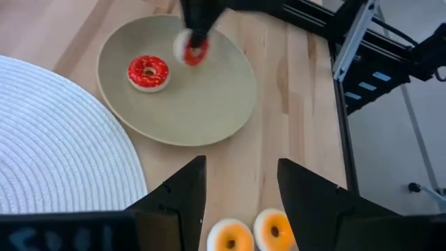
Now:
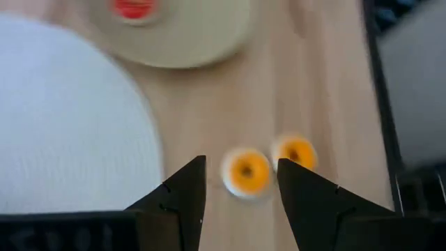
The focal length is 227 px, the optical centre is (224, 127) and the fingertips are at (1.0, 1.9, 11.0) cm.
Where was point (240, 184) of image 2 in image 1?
out of view
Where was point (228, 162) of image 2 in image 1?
[214, 234]
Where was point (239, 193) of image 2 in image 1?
out of view
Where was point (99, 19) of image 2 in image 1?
[109, 81]
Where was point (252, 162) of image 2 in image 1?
[237, 235]
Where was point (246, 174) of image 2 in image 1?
[230, 247]
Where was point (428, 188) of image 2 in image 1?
out of view
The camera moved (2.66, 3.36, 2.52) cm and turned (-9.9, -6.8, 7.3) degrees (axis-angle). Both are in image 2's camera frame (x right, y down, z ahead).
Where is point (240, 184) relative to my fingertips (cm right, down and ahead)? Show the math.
Same point in image 1: out of view, so can't triangulate
Depth by eye ≈ 21.4 cm
Right of the camera = (x − centre x) × depth ÷ focal length = (240 − 224) × 21.4 ÷ 227 = 1.5 cm
Down from the camera = (y − centre y) × depth ÷ focal length = (184 − 127) × 21.4 ÷ 227 = 5.4 cm
Offset = (right, down, depth) − fingertips = (1.5, 5.4, 21.4) − (1.0, 1.9, 11.0) = (0.5, 3.5, 10.4) cm
Between the fingers? no
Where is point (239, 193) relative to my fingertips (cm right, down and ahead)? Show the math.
Same point in image 1: out of view, so can't triangulate
Depth by eye ≈ 21.3 cm
Right of the camera = (x − centre x) × depth ÷ focal length = (239 − 224) × 21.3 ÷ 227 = 1.4 cm
Down from the camera = (y − centre y) × depth ÷ focal length = (193 − 127) × 21.3 ÷ 227 = 6.2 cm
Offset = (right, down, depth) − fingertips = (1.4, 6.2, 21.3) − (1.0, 1.9, 11.0) = (0.4, 4.3, 10.3) cm
Between the fingers? no
